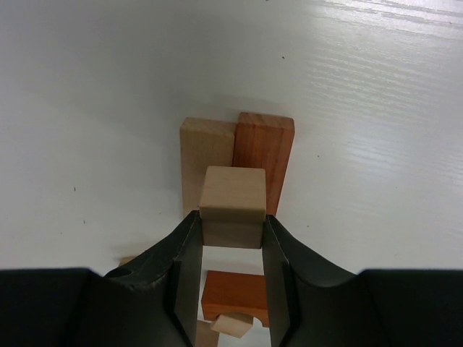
Q1. Starting at the camera, which would the arm touch after the longer straight move, the tan block seen at [234, 324] or the tan cube seen at [232, 204]?
(A) the tan block
(B) the tan cube
A1. A

Q2. Were the two exactly the same model, which would appear tinier in this gripper's view, the tan block seen at [234, 324] or the tan cube seen at [232, 204]?
(A) the tan block
(B) the tan cube
A2. A

Q3. If the picture were flipped upside down, would the tan block seen at [234, 324] be above the tan cube seen at [232, 204]?
(A) yes
(B) no
A3. A

